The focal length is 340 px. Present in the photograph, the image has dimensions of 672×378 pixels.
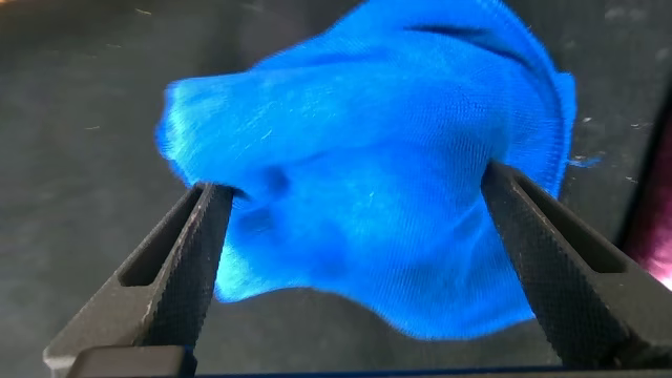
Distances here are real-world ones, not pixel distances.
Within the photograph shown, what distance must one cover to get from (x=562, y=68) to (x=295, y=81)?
0.121 meters

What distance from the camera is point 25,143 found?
16.2 centimetres

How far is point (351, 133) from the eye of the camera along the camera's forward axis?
0.354 ft

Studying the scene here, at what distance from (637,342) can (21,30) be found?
229mm

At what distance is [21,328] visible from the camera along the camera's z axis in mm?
201

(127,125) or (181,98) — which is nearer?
(181,98)

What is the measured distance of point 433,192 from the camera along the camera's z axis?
124 millimetres

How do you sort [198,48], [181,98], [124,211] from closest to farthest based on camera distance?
[181,98] < [198,48] < [124,211]

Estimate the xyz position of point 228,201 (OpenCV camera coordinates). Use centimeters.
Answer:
(-3.5, 0.5, 11.6)

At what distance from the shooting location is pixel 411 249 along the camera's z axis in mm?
132

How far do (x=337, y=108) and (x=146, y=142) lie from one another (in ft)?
0.350

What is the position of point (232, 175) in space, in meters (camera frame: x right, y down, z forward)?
(-0.028, -0.003, 0.100)

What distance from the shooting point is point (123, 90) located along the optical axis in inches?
6.01

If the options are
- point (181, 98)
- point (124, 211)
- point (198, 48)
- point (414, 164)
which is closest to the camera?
point (181, 98)

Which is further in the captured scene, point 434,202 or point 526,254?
point 434,202

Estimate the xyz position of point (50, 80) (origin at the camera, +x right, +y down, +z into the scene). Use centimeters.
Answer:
(-12.6, -4.9, 15.2)

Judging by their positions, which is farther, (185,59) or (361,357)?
(361,357)

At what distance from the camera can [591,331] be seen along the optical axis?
7.2 cm

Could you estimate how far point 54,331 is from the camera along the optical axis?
0.660 feet

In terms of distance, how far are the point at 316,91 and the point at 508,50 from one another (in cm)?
7.5

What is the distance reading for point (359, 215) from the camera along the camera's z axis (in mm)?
128

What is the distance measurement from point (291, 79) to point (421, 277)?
0.089 metres

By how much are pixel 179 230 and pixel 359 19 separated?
0.326 ft
